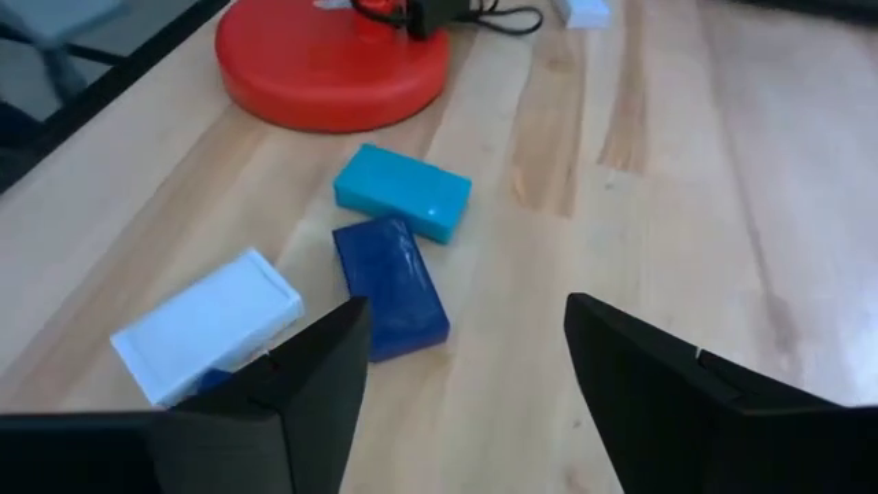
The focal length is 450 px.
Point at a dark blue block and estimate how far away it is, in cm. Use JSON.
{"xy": [382, 262], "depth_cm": 19.3}
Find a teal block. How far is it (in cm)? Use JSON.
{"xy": [388, 184], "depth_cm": 22.2}
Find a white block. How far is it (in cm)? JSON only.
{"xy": [227, 314], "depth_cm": 17.4}
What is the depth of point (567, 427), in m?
0.176
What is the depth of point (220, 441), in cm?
4.5
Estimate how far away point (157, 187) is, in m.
0.228
